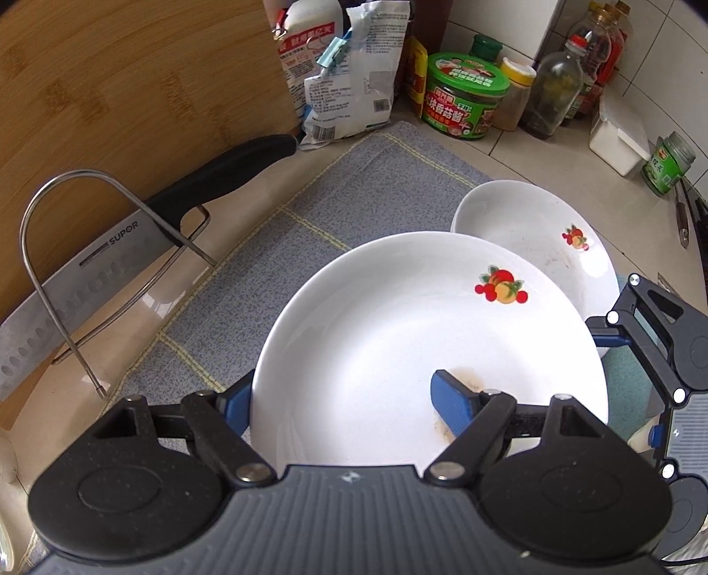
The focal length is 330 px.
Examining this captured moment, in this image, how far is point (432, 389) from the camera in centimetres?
14.1

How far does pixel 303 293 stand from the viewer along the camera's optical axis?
137 millimetres

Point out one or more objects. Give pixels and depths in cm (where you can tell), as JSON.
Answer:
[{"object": "cleaver", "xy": [89, 266], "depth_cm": 15.3}, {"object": "wire rack", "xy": [53, 248]}, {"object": "wooden board", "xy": [133, 80], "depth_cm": 13.3}, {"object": "mat", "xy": [354, 190], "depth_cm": 29.7}, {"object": "green jar", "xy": [465, 106], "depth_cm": 30.9}]

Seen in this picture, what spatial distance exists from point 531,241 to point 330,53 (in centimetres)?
25.6

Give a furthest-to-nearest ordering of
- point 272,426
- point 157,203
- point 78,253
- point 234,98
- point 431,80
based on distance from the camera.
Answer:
point 431,80, point 234,98, point 157,203, point 78,253, point 272,426

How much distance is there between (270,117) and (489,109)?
24.6 centimetres

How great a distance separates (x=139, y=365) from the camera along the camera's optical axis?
0.210m

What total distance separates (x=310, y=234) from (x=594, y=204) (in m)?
0.373

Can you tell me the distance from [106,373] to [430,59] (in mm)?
458

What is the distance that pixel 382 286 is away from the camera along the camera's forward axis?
6.04 inches

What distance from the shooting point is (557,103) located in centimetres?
32.4

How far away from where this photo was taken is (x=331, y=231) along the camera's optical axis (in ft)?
0.902

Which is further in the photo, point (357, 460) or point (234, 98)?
point (234, 98)

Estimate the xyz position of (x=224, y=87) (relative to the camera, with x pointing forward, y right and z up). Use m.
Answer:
(0.189, -0.090, 0.150)

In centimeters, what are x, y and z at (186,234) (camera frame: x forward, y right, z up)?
(21.9, -12.0, 4.6)

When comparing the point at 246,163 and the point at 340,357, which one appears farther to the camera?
the point at 246,163

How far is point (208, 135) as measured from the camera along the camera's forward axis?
0.650ft

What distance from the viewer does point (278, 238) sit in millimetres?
268
